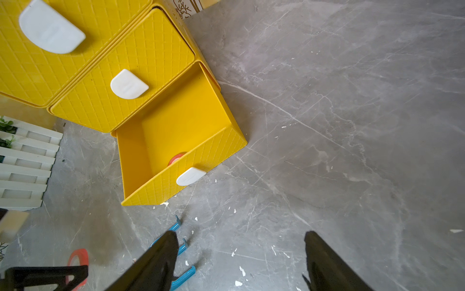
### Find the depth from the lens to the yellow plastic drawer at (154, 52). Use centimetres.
20.7

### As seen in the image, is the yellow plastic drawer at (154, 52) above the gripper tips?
yes

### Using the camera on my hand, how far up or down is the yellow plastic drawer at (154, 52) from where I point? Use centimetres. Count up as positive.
+9.5

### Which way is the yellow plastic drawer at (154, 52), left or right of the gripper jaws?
left

